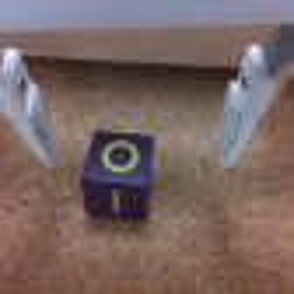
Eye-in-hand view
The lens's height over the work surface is 7.2 in.
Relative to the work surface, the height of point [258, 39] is 1.5 in.
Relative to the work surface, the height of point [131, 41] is 1.3 in.
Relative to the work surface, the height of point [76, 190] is 0.0 in.
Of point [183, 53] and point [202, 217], point [202, 217] is lower.
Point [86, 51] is 0.9 in above the work surface.
